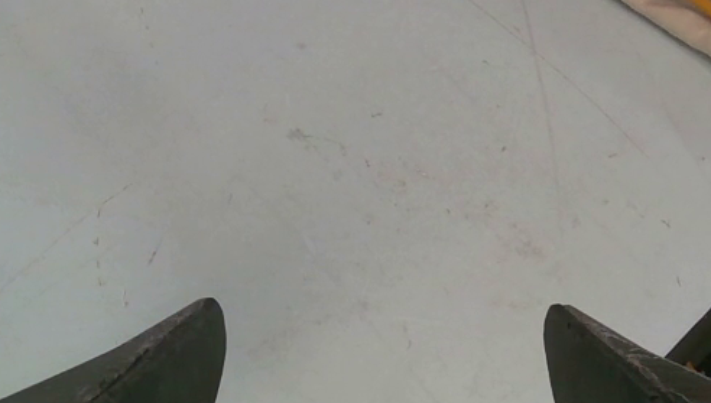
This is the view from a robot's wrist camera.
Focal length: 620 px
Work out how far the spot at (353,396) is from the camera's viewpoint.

0.362 meters.

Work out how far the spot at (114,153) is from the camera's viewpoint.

0.423 meters.

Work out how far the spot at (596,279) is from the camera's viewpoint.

0.389 meters.

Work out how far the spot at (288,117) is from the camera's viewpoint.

0.433 meters.

